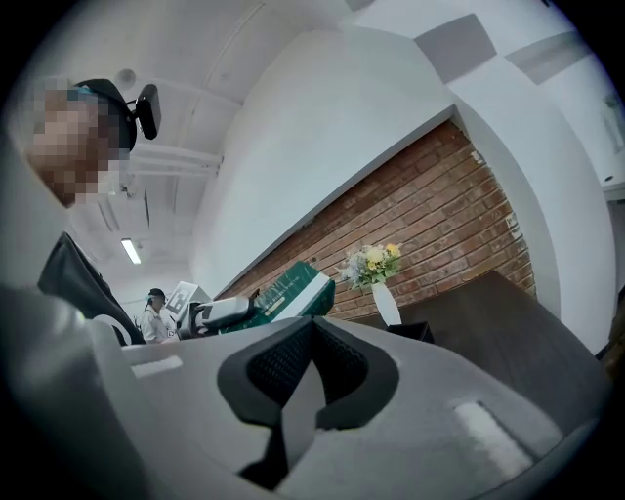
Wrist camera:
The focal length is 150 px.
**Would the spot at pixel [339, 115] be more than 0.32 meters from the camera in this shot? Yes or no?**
yes

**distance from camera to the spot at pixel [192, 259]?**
Looks like 3.07 meters.

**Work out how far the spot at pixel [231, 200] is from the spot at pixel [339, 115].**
About 1.22 meters.

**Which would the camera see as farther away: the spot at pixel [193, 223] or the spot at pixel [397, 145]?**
Probably the spot at pixel [193, 223].

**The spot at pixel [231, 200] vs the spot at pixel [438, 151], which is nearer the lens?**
Going with the spot at pixel [438, 151].

